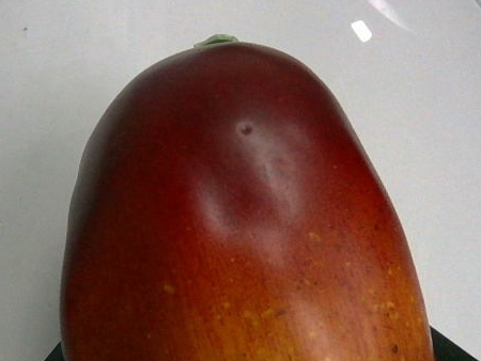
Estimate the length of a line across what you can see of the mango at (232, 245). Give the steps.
Real size ≈ 5.6 cm
Endpoints: (67, 245), (406, 245)
Size in the image = 406 - 67 = 339 px
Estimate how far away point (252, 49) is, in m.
0.08
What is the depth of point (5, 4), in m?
0.14
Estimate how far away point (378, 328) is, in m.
0.06
